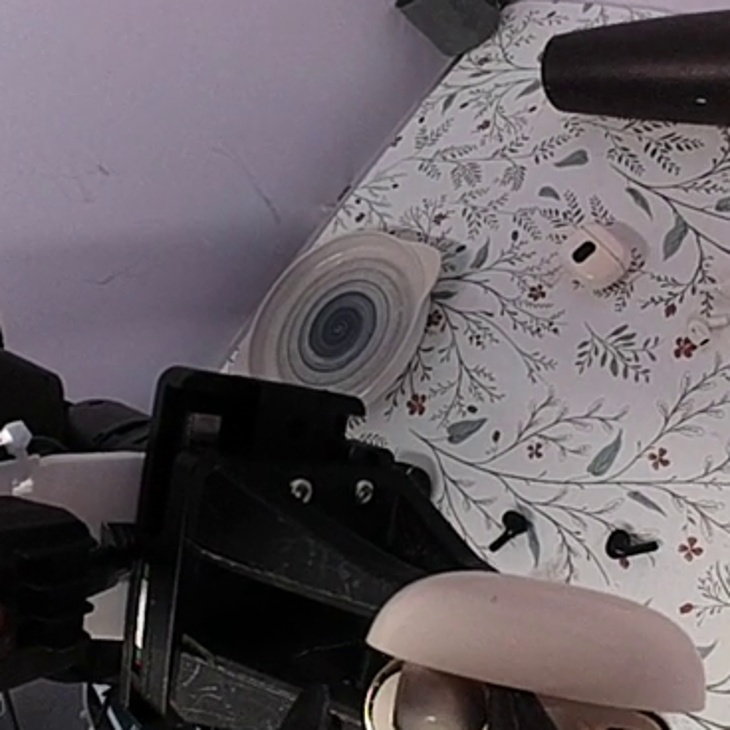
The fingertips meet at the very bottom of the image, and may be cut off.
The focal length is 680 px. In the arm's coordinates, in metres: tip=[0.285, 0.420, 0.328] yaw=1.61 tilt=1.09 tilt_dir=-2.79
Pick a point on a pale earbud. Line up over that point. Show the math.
Pale earbud: pixel (437, 713)
Going straight down, the gripper lands at: (426, 710)
Error right in the picture ~ 0.002 m
Error up in the picture ~ 0.000 m
Picture right, in the arm's axes = (cos(yaw), sin(yaw)) = (cos(1.61), sin(1.61)) = (-0.039, 0.999)
Picture up, in the arm's axes = (-sin(yaw), cos(yaw)) = (-0.999, -0.039)
Move = error right * picture right + error up * picture up = 0.002 * (-0.039, 0.999) + 0.000 * (-0.999, -0.039) = (0.000, 0.002) m
Target = tip + move = (0.285, 0.420) + (0.000, 0.002) = (0.285, 0.422) m
Length of the move = sqrt(0.000**2 + 0.002**2) = 0.002 m
Lined up before the move (within 0.02 m)? 0.002 < 0.02, so yes
